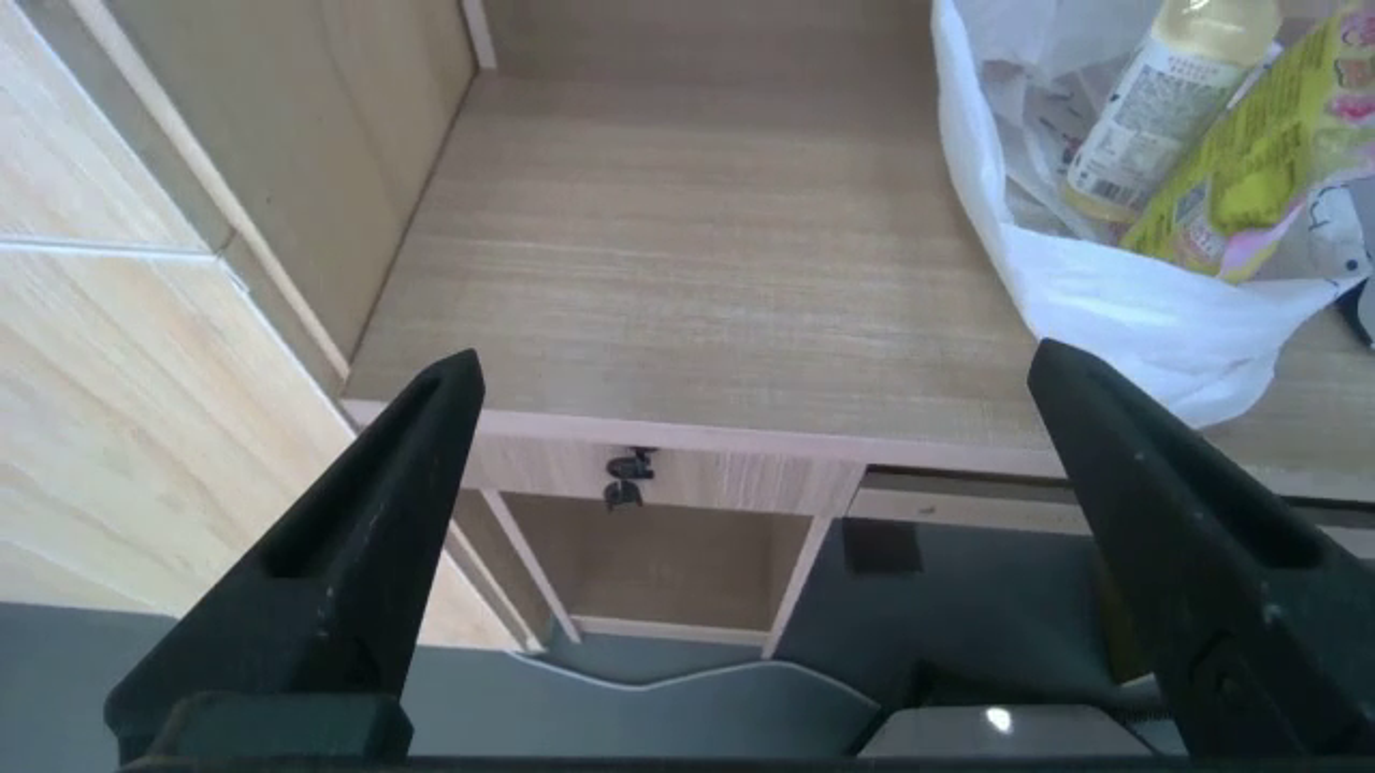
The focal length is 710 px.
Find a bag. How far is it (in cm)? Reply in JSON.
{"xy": [1187, 331], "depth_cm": 35.8}
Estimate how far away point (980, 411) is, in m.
0.397
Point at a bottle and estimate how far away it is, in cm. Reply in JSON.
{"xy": [1210, 35], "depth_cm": 36.6}
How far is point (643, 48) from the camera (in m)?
0.586
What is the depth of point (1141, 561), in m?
0.098
